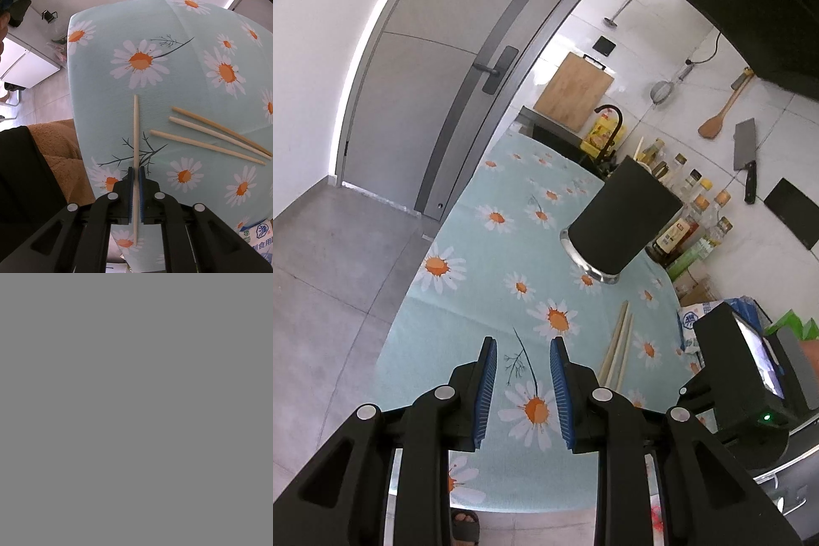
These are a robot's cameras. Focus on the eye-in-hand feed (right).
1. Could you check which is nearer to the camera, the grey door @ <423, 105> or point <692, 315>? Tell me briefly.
Closer: point <692, 315>
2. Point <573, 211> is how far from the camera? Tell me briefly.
Maybe 505 mm.
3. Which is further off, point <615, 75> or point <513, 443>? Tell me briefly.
Probably point <615, 75>.
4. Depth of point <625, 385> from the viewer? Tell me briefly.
The camera is 260 mm from point <625, 385>.
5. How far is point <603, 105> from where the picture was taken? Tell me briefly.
I'd estimate 921 mm.
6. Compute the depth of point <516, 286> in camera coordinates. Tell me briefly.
The depth is 270 mm.
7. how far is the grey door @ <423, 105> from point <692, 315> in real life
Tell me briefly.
Straight line: 1461 mm.
